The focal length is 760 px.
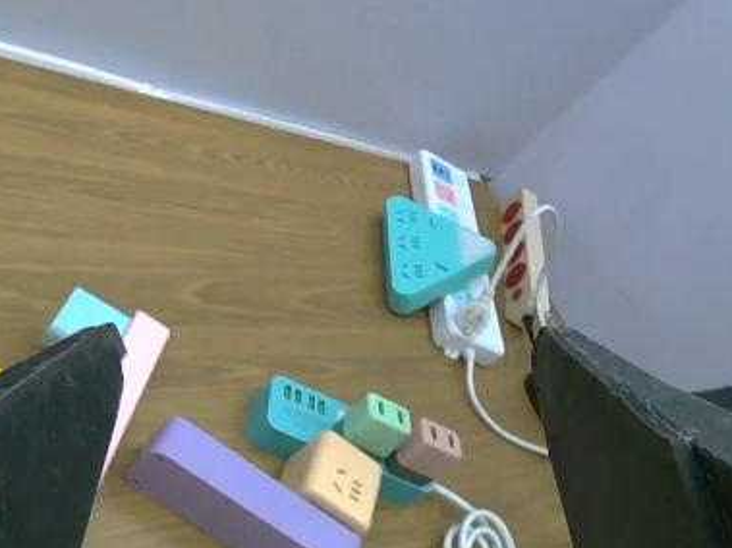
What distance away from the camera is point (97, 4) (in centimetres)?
65.9

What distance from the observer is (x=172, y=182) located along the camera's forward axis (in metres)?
0.68

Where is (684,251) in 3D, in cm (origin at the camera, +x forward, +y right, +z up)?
(91.8, 38.7, 2.7)

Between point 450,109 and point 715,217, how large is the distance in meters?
0.34

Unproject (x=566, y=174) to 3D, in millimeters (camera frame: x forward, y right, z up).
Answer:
(1050, 279, 138)

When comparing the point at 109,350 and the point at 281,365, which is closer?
the point at 109,350

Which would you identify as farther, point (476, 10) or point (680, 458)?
point (476, 10)

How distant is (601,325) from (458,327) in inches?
11.75

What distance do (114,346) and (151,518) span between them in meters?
0.37

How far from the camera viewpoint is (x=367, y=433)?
557 mm

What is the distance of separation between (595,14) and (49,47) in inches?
24.44

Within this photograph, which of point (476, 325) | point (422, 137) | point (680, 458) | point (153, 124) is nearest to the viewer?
point (680, 458)

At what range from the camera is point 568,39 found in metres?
0.93

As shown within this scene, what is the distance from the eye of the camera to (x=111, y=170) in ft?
2.10

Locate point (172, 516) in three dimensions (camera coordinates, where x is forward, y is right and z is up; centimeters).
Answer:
(49.3, -12.6, -15.8)

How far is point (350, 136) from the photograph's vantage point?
92.9 cm

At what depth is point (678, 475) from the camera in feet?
0.28

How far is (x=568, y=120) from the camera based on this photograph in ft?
3.46

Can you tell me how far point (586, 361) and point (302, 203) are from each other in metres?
0.68

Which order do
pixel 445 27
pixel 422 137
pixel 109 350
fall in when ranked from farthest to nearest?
pixel 422 137, pixel 445 27, pixel 109 350

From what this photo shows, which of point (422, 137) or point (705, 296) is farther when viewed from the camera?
point (422, 137)

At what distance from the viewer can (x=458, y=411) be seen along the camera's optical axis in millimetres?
746

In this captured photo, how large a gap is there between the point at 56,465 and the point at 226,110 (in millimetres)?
717
